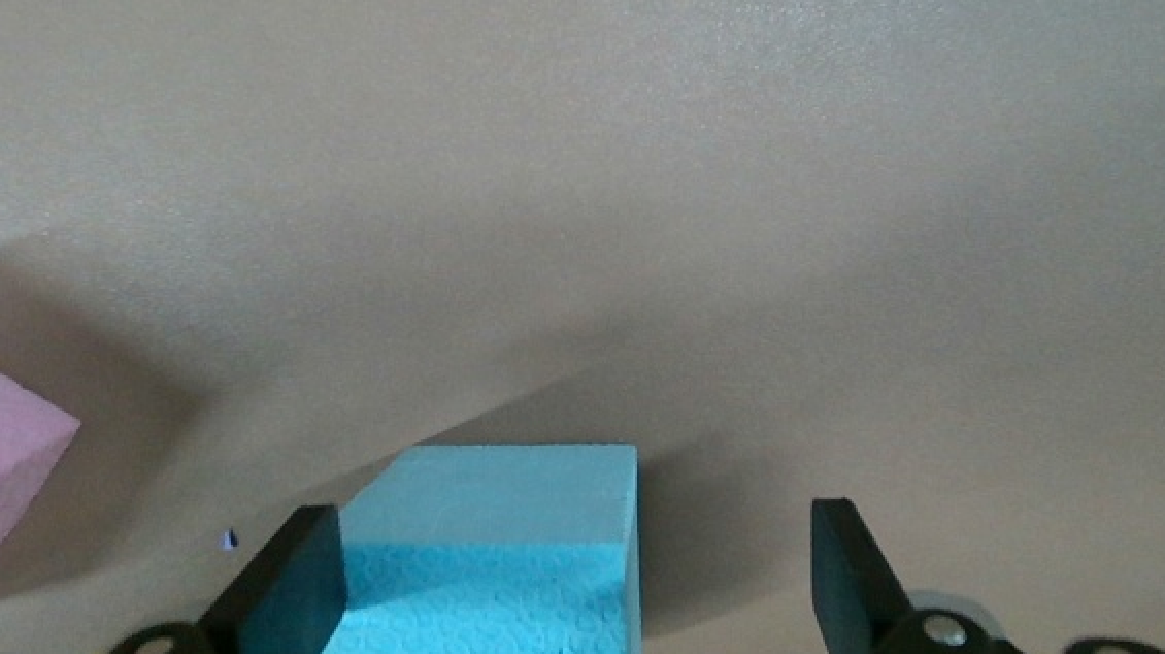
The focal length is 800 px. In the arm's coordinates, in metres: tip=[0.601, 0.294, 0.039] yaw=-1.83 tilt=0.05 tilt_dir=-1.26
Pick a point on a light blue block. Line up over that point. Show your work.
Light blue block: at (493, 586)
Going straight down, the gripper lands at: (579, 508)
Offset right in the image ≈ -0.016 m
Offset up in the image ≈ -0.006 m
Image right, in the arm's axes = (cos(yaw), sin(yaw)) = (cos(-1.83), sin(-1.83)) = (-0.256, -0.967)
Image up, in the arm's axes = (-sin(yaw), cos(yaw)) = (0.967, -0.256)
Move = offset right × image right + offset up × image up = -0.016 × (-0.256, -0.967) + (-0.006) × (0.967, -0.256) = (-0.002, 0.017) m
Target = tip + move = (0.601, 0.294) + (-0.002, 0.017) = (0.599, 0.311) m
Length of the move = √((-0.002)² + 0.017²) = 0.017 m
Lined up before the move (within 0.02 m)? 0.017 < 0.02, so yes
